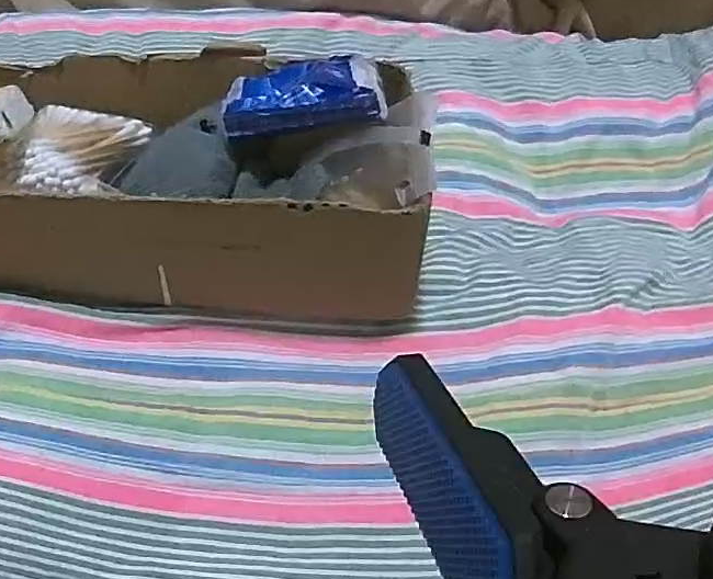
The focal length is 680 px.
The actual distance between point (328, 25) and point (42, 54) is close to 21 cm.
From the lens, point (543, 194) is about 40 cm away.
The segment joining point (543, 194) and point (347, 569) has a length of 25 cm.
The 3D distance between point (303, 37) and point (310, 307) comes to 23 cm.
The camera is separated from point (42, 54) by 42 cm.
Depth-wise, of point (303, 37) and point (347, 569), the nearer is point (347, 569).
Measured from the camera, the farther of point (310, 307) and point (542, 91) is point (542, 91).
